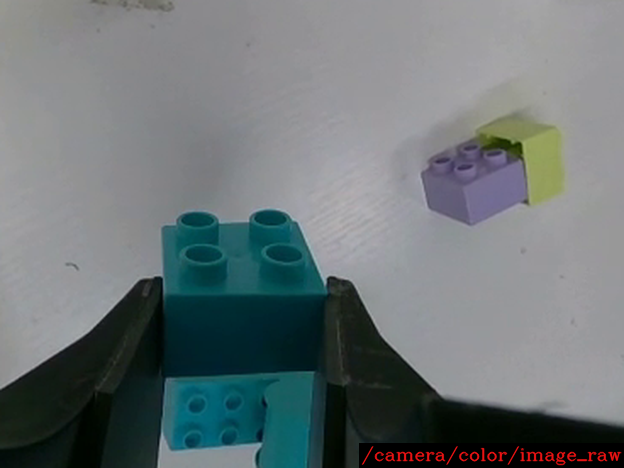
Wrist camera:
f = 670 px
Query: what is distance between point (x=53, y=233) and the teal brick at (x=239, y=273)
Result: Somewhere around 13.8 cm.
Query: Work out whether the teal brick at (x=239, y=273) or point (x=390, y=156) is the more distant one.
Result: The more distant is point (x=390, y=156).
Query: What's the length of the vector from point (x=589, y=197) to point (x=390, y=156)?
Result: That's roughly 12.6 cm.
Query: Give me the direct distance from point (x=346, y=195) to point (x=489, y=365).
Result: About 13.5 cm.
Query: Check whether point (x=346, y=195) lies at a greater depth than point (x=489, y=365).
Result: no
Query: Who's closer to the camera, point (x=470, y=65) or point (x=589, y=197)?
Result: Point (x=470, y=65) is in front.
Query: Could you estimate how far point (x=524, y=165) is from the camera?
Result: About 29.7 cm from the camera.
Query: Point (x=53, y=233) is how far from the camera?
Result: 24.6 cm from the camera.
